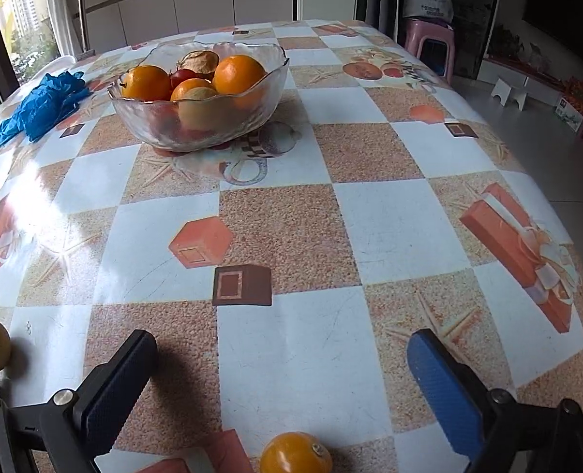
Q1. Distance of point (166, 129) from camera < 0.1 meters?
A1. no

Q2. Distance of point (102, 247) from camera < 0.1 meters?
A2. no

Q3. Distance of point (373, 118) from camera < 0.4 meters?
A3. yes

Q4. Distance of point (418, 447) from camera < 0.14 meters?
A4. yes

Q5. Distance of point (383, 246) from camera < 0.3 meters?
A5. yes

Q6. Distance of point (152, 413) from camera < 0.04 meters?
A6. no

